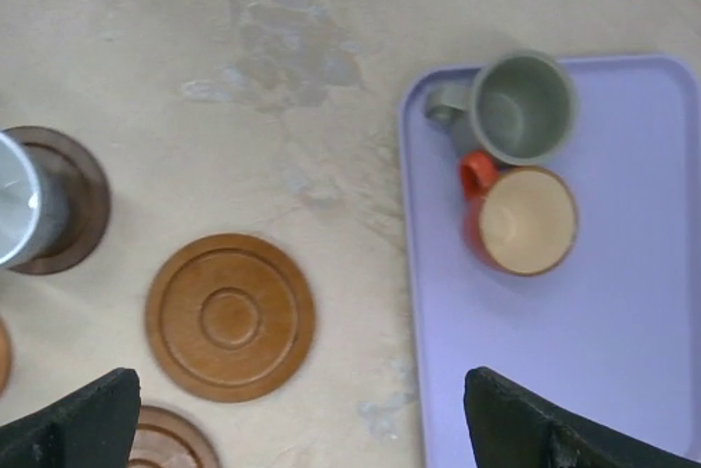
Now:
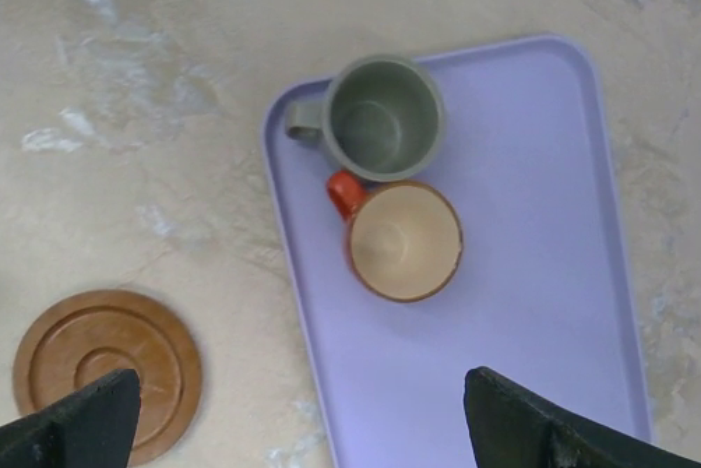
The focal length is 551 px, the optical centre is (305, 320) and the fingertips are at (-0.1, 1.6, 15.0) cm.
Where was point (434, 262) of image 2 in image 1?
[550, 243]
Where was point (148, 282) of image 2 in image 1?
[276, 233]
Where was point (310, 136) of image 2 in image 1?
[444, 118]
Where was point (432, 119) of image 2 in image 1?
[562, 115]
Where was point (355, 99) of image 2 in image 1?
[489, 89]
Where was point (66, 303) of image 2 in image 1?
[201, 242]
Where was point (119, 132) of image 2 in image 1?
[268, 92]
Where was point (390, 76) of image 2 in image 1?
[529, 72]
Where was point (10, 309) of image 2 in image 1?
[148, 242]
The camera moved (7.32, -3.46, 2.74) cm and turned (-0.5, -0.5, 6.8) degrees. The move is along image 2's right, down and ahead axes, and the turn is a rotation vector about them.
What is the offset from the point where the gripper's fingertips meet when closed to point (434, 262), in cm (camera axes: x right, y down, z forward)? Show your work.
In image 1: (550, 243)
Lens distortion: small
Without the rotation = (550, 243) rotated by (0.5, 0.5, -6.8) degrees = (545, 209)
Disparity in x = 545 - 434 = 111 px
Pixels from centre = 545 - 305 = 240 px
Depth = (focal length * move right - pixels from centre * move ahead) / disparity = (551 * 7.32 - 240 * 2.74) / 111 = (4033.32 - 657.6) / 111 = 3375.72 / 111 = 30.4 cm
Right of the camera = (x - centre x) * depth / focal length = (434 - 305) * 30.4 / 551 = 7.1 cm
Down from the camera = (y - centre y) * depth / focal length = (262 - 320) * 30.4 / 551 = -3.2 cm
From the fingertips = (right, down, depth) - fingertips = (7.1, -3.2, 30.4) - (-0.1, 1.6, 15.0) = (7.2, -4.8, 15.4) cm
Between the fingers? no
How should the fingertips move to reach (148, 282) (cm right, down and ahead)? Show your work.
In image 1: (276, 233)
Lens distortion: small
Without the rotation = (276, 233) rotated by (0.5, 0.5, -6.8) degrees = (270, 232)
Disparity in x = 270 - 148 = 122 px
Pixels from centre = 270 - 305 = -35 px
Depth = (focal length * move right - pixels from centre * move ahead) / disparity = (551 * 7.32 - (-35) * 2.74) / 122 = (4033.32 - (-95.9)) / 122 = 4129.22 / 122 = 33.8 cm
Right of the camera = (x - centre x) * depth / focal length = (148 - 305) * 33.8 / 551 = -9.6 cm
Down from the camera = (y - centre y) * depth / focal length = (282 - 320) * 33.8 / 551 = -2.3 cm
From the fingertips = (right, down, depth) - fingertips = (-9.6, -2.3, 33.8) - (-0.1, 1.6, 15.0) = (-9.5, -3.9, 18.8) cm
Between the fingers? no
